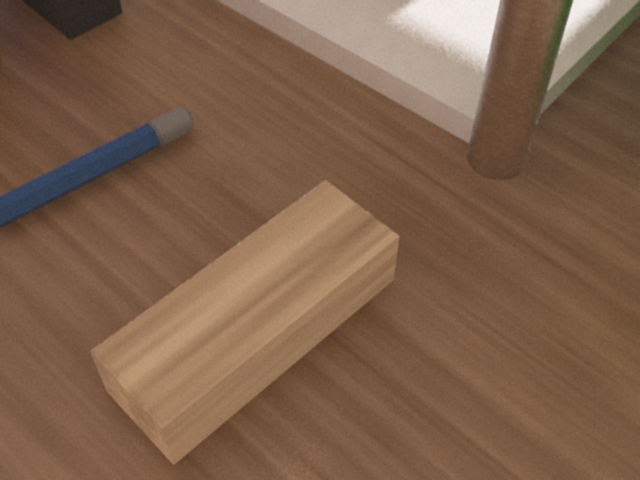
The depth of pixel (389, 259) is 22.1 cm.
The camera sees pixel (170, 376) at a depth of 19.0 cm.
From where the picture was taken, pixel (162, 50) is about 29.4 cm away.
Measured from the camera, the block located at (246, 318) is 20.0 cm away.
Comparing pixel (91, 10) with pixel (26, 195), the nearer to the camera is pixel (26, 195).
